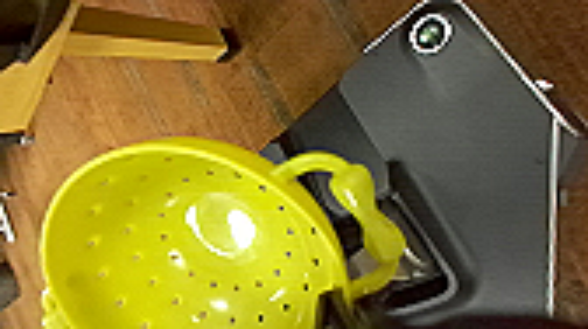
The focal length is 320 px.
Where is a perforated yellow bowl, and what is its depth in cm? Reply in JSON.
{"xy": [190, 243], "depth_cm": 16.4}
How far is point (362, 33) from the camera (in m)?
0.811
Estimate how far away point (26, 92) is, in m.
0.458
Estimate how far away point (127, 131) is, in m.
1.563
